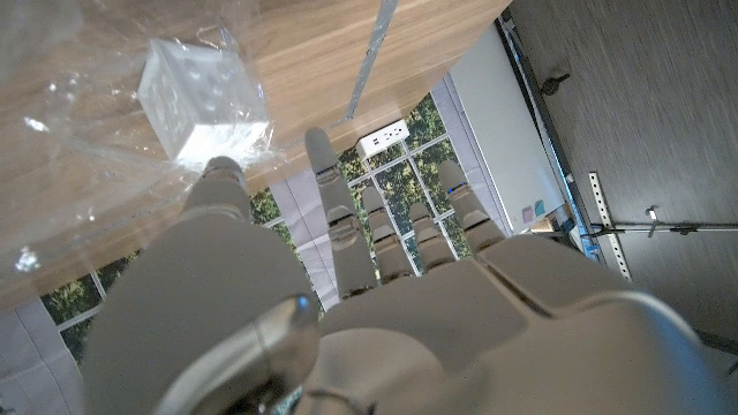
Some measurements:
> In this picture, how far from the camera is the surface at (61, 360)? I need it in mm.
604 millimeters.
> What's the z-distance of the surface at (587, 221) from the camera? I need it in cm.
Roughly 161 centimeters from the viewpoint.
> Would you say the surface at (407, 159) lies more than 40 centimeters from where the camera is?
Yes.
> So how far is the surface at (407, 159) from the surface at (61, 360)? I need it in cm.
Somewhere around 98 centimeters.
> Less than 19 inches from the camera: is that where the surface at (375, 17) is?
Yes.
